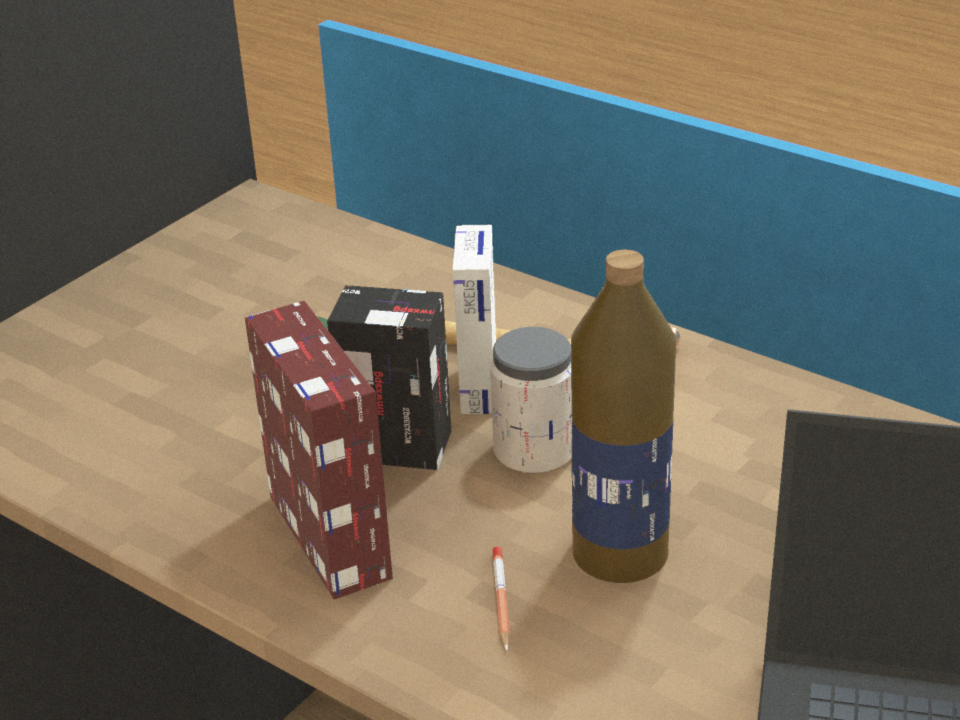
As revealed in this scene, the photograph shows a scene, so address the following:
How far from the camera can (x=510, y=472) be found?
1559 mm

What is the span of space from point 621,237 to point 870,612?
2.613ft

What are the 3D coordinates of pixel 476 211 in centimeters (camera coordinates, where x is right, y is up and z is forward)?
(-0.5, 19.9, 212.7)

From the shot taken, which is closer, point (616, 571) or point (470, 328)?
point (616, 571)

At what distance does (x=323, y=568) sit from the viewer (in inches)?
55.83

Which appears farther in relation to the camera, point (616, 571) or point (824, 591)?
point (616, 571)

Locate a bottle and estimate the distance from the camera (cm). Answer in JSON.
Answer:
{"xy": [622, 428], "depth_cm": 132.4}

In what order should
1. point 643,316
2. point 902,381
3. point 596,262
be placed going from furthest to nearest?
point 596,262
point 902,381
point 643,316

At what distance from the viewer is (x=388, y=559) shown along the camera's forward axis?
1.422m

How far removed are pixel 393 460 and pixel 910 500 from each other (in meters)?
0.520

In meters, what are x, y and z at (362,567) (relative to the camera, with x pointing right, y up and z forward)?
(-0.105, -0.185, 1.412)

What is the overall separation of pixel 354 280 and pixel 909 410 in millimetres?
655

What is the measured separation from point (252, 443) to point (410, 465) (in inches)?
6.70

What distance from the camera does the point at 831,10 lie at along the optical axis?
16.136 ft

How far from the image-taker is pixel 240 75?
2017 millimetres

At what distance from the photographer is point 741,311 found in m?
1.933

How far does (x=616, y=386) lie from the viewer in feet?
4.266

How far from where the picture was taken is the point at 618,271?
1273 millimetres
